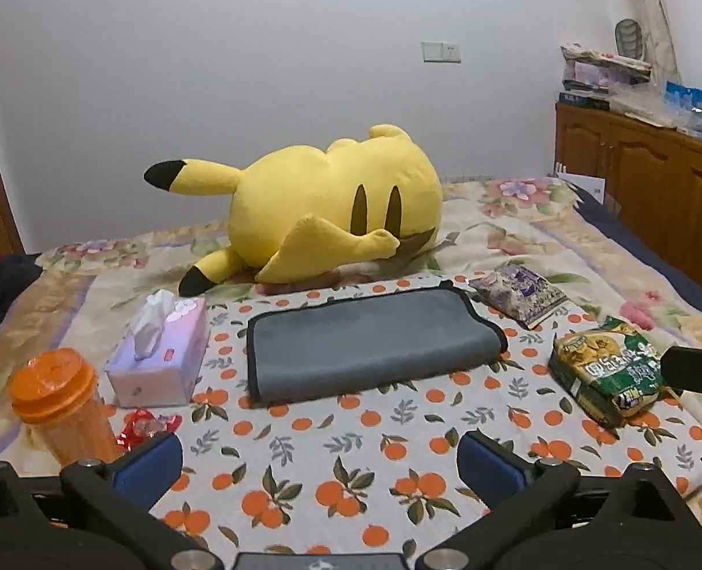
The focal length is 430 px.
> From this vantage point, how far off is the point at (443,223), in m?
0.947 m
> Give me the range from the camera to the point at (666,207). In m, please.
1.243 m
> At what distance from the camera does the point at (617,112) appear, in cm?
143.3 cm
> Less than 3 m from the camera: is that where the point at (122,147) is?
yes
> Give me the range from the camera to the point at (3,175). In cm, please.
142.7 cm
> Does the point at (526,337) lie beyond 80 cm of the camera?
no
